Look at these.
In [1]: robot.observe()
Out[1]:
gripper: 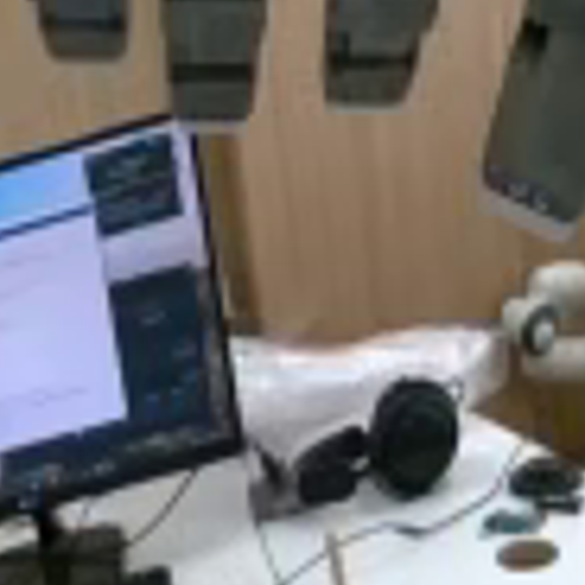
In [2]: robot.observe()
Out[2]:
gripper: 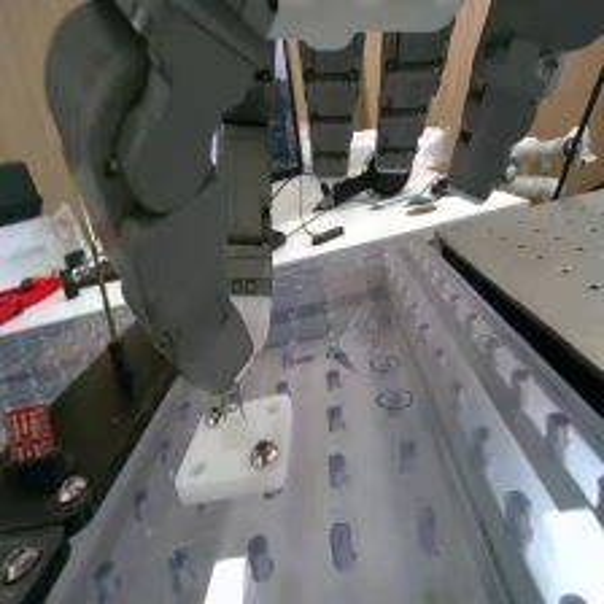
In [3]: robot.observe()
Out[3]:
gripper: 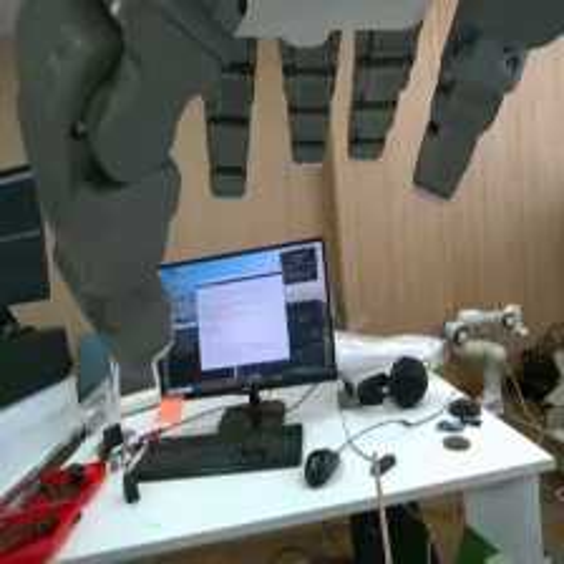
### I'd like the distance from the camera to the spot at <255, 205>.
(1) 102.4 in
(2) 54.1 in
(1) 102.4 in

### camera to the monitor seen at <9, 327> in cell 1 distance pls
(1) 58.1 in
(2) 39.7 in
(2) 39.7 in

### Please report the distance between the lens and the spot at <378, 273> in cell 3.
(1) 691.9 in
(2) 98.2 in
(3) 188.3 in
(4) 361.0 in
(2) 98.2 in

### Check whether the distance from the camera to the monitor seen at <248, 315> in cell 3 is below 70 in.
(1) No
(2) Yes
(2) Yes

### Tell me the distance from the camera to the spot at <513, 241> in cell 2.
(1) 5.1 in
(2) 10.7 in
(2) 10.7 in

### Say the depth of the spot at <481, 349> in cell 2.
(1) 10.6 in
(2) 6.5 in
(2) 6.5 in

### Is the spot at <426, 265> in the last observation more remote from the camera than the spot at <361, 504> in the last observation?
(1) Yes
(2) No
(1) Yes

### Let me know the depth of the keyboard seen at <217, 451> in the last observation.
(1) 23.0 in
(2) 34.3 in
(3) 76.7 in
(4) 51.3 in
(2) 34.3 in

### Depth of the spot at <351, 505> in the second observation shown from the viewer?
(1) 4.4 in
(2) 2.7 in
(1) 4.4 in

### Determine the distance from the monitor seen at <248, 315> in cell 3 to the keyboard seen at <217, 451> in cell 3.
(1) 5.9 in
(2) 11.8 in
(2) 11.8 in

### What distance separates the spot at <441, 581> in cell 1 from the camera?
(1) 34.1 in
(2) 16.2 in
(1) 34.1 in

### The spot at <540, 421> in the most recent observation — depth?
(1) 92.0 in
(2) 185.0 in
(1) 92.0 in

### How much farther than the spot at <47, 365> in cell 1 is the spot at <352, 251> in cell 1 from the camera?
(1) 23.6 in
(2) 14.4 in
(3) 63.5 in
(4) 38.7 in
(3) 63.5 in

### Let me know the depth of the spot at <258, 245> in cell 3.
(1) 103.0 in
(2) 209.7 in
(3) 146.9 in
(1) 103.0 in

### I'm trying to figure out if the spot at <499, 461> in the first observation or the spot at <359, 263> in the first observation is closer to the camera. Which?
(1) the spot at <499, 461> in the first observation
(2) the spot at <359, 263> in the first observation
(1) the spot at <499, 461> in the first observation

